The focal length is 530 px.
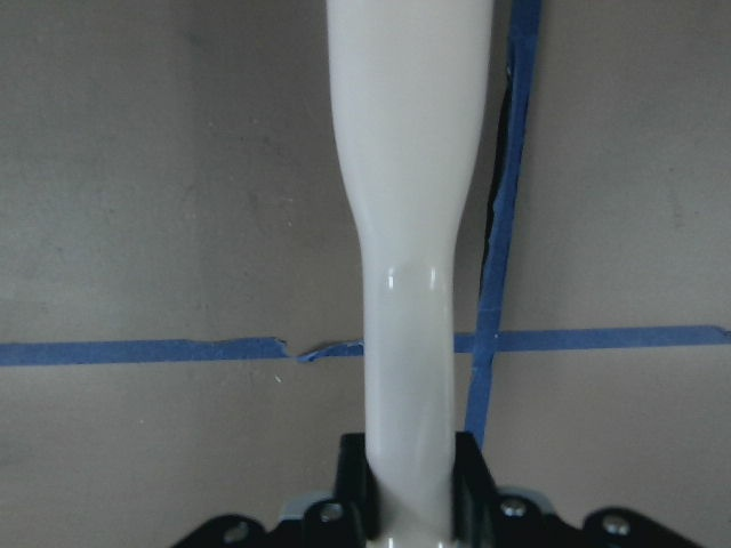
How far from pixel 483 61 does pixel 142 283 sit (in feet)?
0.473

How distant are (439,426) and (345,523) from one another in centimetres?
3.9

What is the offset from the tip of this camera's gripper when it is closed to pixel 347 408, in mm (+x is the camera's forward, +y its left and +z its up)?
(70, 21, 0)

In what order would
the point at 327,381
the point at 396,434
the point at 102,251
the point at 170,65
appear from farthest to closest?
the point at 327,381
the point at 102,251
the point at 170,65
the point at 396,434

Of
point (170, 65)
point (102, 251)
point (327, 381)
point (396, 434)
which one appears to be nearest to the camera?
point (396, 434)

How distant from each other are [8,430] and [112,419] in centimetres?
4.3

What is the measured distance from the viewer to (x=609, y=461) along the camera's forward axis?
25.6 cm

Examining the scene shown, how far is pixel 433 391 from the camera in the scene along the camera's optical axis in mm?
137

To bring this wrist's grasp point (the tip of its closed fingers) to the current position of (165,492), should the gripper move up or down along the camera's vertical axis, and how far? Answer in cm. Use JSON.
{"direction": "down", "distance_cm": 4.1}

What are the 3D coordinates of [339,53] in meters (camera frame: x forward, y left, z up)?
(0.133, 0.008, 0.055)

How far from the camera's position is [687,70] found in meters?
0.186

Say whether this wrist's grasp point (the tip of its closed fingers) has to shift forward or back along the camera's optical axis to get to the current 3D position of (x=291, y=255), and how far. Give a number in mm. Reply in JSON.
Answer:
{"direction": "forward", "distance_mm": 40}

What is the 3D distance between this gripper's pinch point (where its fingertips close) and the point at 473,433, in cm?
8.9

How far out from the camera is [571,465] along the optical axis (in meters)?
0.254

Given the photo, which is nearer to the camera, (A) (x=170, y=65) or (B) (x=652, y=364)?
(A) (x=170, y=65)

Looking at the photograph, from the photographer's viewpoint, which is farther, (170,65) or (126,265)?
(126,265)

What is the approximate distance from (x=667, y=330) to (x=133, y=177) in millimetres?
224

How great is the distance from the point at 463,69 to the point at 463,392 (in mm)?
145

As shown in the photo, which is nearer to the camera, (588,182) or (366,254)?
(366,254)

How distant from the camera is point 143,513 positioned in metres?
0.242

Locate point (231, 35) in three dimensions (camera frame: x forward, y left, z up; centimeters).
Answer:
(16.9, 4.5, 7.5)

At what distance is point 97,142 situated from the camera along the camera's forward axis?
0.584 feet

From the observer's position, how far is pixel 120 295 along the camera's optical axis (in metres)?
0.200

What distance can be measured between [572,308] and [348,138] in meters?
0.132

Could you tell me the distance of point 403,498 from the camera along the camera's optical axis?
0.446 ft

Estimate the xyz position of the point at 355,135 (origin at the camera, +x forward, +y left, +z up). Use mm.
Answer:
(134, 4, 34)

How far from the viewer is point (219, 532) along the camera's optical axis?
4.03 inches
